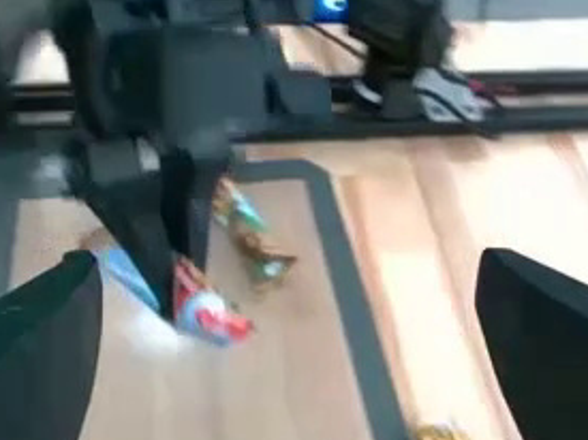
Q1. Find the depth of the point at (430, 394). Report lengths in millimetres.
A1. 498

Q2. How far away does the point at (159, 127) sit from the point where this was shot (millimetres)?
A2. 264

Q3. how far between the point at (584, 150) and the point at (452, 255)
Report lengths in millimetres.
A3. 197

